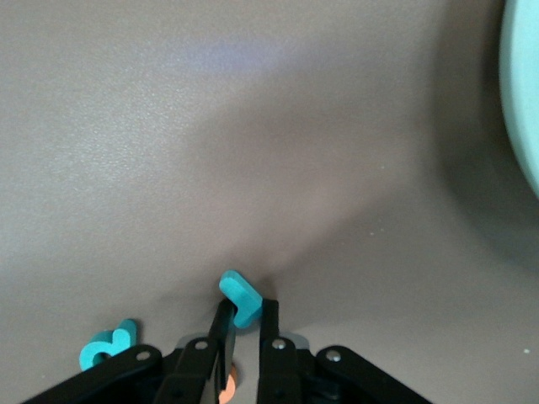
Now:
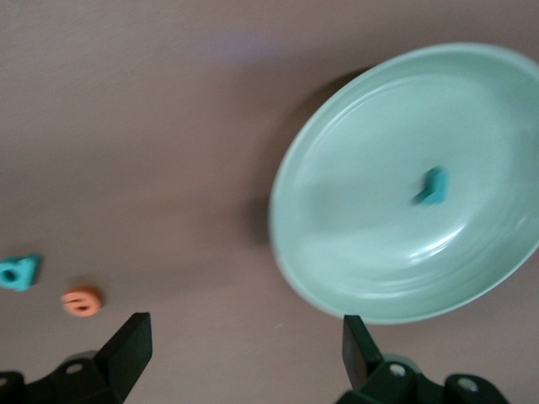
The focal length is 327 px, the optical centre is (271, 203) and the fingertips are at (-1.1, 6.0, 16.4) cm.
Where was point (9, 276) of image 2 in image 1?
[105, 356]
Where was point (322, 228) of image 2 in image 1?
out of view
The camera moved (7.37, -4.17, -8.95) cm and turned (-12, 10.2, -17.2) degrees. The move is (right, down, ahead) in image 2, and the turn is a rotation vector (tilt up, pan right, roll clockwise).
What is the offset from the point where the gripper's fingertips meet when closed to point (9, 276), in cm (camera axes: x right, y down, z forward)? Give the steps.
Match in image 1: (105, 356)
Lens distortion: small
Without the rotation = (105, 356) rotated by (12, -10.2, 17.2) degrees = (6, 227)
Shift in y = 227 - 276 = -49 px
Pixels from centre = 227 - 203 = 24 px
Depth = (focal length * move down - pixels from centre * move ahead) / shift = (327 * (-4.17) - 24 * (-8.95)) / (-49) = (-1363.59 - (-214.8)) / (-49) = -1148.79 / (-49) = 23.4 cm
Right of the camera ~ -19.0 cm
Down from the camera ~ 5.3 cm
From the fingertips = (right, down, depth) - fingertips = (-19.0, 5.3, 23.4) - (-1.1, 6.0, 16.4) = (-17.9, -0.7, 7.0) cm
Between the fingers? no
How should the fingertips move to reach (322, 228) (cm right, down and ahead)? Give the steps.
Match in image 1: out of view, so can't triangulate
Estimated depth ~ 23.7 cm
Right of the camera = (x - centre x) * depth / focal length = (322 - 271) * 23.7 / 327 = 3.7 cm
Down from the camera = (y - centre y) * depth / focal length = (228 - 203) * 23.7 / 327 = 1.8 cm
From the fingertips = (right, down, depth) - fingertips = (3.7, 1.8, 23.7) - (-1.1, 6.0, 16.4) = (4.8, -4.2, 7.3) cm
Between the fingers? no
